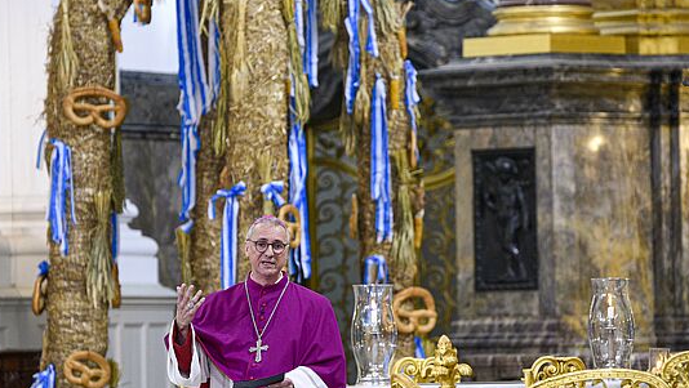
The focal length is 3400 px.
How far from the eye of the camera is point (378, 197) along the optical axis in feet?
60.9

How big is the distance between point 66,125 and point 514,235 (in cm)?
549

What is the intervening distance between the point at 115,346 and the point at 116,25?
6298 mm

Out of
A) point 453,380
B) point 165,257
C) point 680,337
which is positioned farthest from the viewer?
point 165,257

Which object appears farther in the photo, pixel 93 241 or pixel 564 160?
pixel 564 160

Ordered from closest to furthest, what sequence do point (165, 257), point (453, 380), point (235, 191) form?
point (453, 380), point (235, 191), point (165, 257)

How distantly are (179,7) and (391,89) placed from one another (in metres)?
1.25

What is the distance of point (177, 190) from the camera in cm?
2766

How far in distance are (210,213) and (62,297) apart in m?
0.91

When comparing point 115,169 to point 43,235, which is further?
point 43,235

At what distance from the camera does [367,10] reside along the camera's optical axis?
18407 mm

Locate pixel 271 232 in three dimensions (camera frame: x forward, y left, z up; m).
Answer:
(13.92, 0.30, -0.16)

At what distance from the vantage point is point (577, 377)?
1327 cm

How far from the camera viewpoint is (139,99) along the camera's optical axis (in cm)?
2712

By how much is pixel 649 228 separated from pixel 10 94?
4.76m

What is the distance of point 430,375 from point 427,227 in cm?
1108

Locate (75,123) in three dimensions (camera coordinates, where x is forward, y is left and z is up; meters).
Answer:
(17.94, 1.42, 0.37)

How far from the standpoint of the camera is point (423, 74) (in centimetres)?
2261

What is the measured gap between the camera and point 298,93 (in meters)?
18.0

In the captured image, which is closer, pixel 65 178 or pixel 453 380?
pixel 453 380

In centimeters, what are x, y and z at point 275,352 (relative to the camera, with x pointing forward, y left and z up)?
(1412, 29, -66)

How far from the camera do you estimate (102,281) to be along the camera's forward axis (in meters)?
18.0

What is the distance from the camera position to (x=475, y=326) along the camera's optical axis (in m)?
22.9
